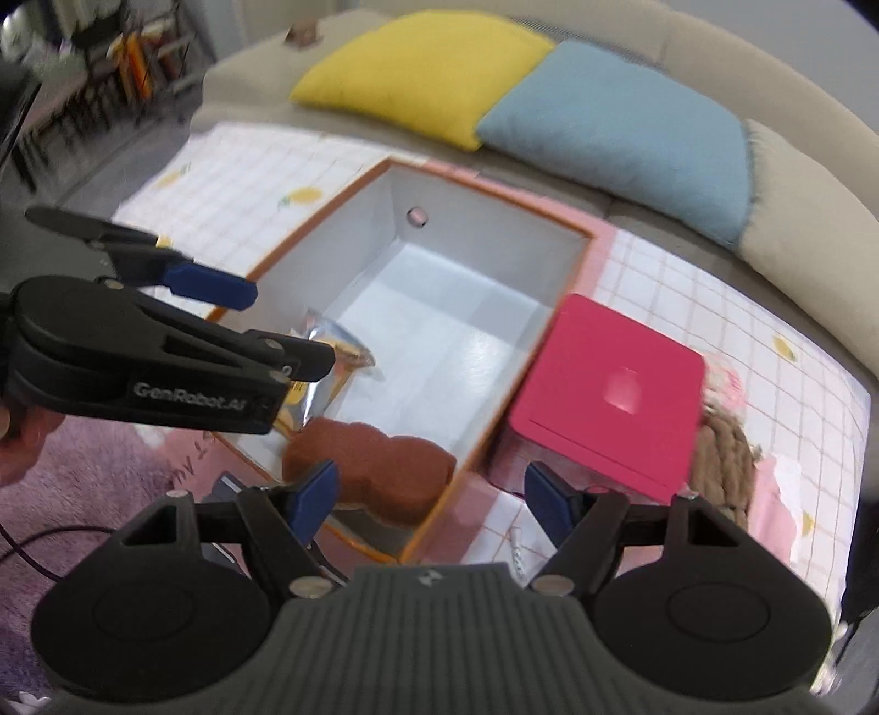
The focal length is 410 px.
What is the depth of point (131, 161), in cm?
148.9
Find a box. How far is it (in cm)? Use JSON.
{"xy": [608, 403], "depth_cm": 23.7}
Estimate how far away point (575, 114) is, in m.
0.482
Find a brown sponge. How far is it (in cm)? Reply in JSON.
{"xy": [395, 477], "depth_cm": 26.1}
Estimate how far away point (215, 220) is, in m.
0.505
